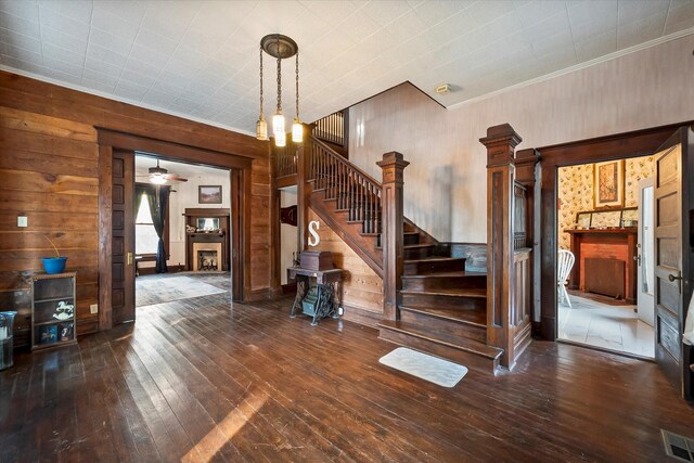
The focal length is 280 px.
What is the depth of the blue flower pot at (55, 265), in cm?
322.9
